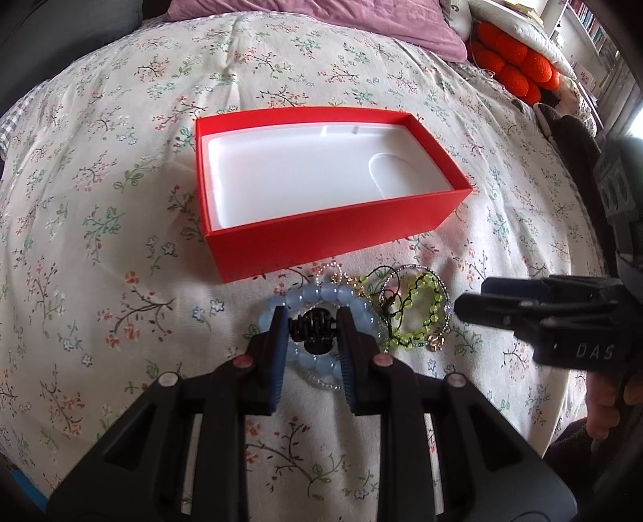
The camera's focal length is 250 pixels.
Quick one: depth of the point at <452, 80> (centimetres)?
I'd estimate 32 centimetres.

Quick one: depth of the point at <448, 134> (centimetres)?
I'd estimate 27 centimetres.

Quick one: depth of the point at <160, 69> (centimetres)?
I'd estimate 22 centimetres.

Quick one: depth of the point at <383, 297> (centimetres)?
I'd estimate 16 centimetres.

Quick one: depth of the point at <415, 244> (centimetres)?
I'd estimate 19 centimetres.

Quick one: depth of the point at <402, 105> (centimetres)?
I'd estimate 27 centimetres.

